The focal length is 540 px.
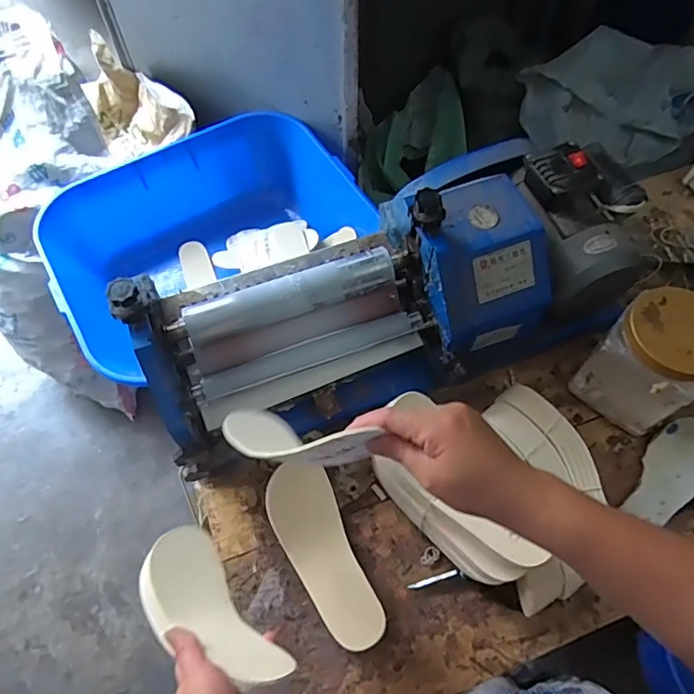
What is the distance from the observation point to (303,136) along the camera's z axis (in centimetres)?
117.7

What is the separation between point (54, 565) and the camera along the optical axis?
1.352 meters

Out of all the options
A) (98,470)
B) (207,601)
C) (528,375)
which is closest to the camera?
(207,601)

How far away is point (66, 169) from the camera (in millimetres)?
1246

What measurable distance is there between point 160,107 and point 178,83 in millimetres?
114

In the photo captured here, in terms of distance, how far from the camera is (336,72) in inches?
41.18

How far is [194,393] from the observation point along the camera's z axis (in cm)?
66.6

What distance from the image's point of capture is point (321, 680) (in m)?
0.625

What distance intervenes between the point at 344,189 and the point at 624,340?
66.7 centimetres

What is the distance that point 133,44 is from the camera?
128.0 cm

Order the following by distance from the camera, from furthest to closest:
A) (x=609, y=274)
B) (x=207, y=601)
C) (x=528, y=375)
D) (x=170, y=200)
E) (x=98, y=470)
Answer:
(x=98, y=470) → (x=170, y=200) → (x=528, y=375) → (x=609, y=274) → (x=207, y=601)

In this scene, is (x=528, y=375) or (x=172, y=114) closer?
(x=528, y=375)

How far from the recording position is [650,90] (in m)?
1.342

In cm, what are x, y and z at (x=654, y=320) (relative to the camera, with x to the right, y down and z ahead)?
(36.6, -3.2, 64.9)

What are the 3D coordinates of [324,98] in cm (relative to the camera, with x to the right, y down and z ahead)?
(-4.7, -51.1, 112.0)

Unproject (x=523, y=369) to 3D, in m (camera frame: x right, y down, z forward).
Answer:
(0.263, 0.034, 0.811)

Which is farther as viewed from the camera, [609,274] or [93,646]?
[93,646]

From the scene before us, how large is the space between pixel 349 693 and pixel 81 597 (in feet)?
3.185

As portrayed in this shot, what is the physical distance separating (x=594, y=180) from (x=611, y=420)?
0.328 meters

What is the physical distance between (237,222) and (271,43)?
38.5 centimetres

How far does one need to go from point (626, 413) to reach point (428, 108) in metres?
1.289

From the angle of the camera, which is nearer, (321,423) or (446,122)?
(321,423)

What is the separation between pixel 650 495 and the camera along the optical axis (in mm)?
710
